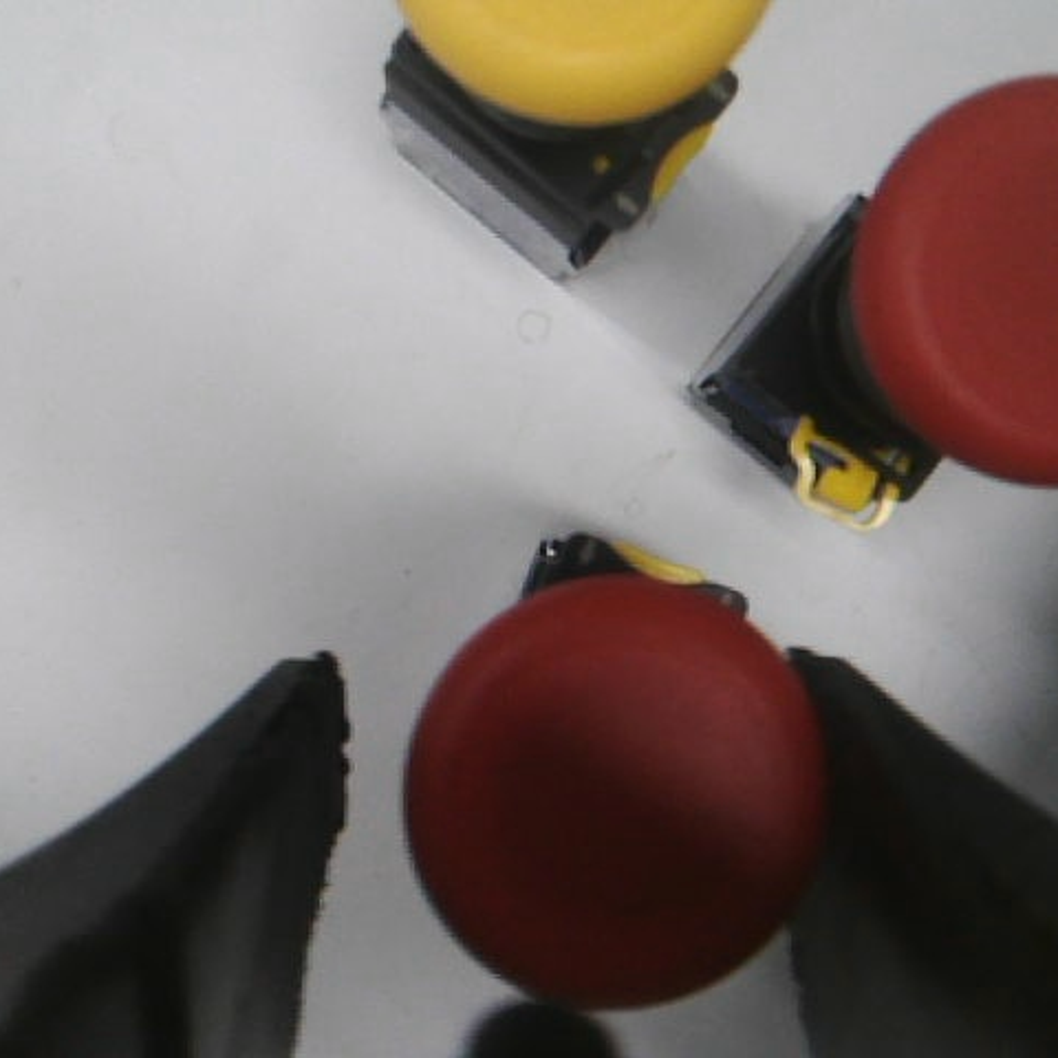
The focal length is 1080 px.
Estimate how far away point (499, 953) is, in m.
0.098
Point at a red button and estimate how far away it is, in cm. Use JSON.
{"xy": [1054, 254], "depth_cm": 10.0}
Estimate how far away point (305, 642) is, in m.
0.168
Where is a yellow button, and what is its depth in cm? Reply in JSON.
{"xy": [549, 60], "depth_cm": 9.7}
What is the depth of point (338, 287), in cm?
17.0
